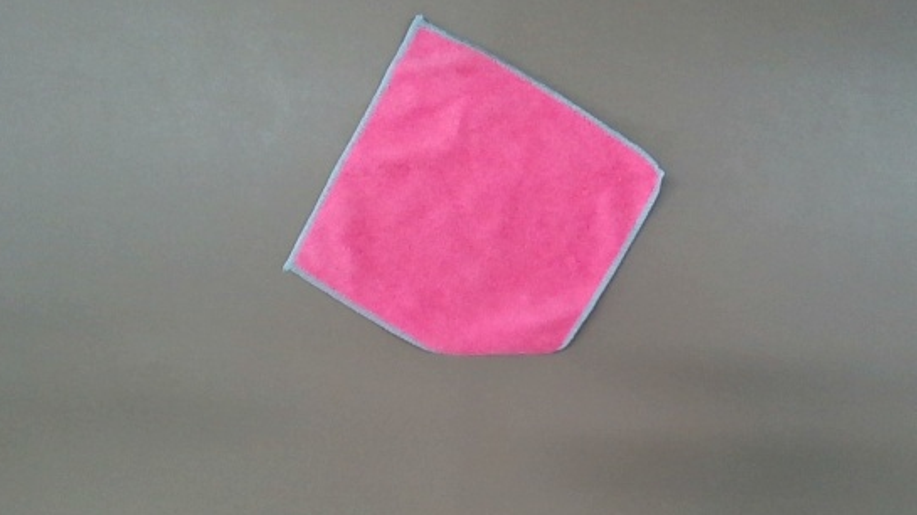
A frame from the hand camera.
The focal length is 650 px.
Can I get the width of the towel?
24.2 cm

